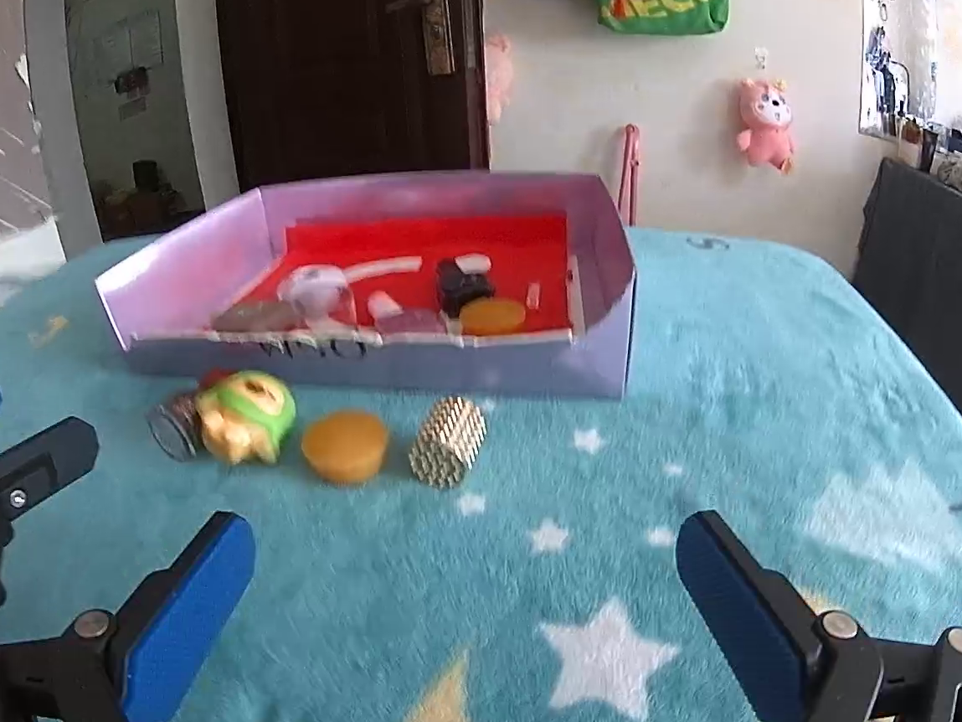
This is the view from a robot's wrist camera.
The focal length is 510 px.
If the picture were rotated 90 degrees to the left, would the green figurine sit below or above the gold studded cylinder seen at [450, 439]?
below
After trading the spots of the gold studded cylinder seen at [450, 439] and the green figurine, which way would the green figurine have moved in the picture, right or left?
right
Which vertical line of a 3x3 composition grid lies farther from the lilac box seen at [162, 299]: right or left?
right
